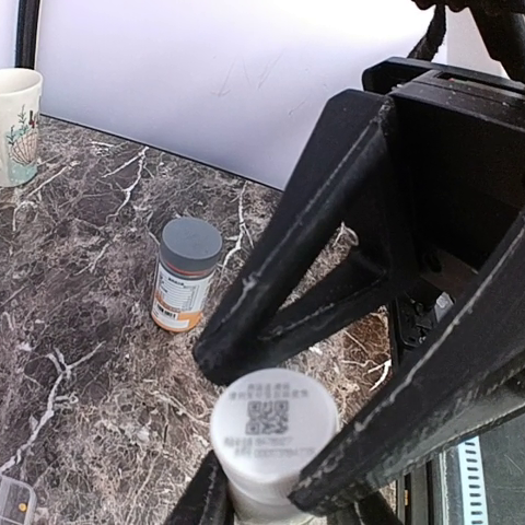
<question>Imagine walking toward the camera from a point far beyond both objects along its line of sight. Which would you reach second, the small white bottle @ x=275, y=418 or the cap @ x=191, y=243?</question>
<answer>the small white bottle</answer>
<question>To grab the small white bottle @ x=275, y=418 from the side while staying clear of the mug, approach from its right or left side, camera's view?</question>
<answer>right</answer>
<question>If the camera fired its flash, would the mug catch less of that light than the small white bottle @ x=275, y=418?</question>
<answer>yes</answer>
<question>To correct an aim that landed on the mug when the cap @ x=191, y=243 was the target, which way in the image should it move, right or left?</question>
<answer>right</answer>
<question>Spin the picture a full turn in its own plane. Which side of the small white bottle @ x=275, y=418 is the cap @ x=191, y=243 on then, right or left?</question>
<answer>left</answer>
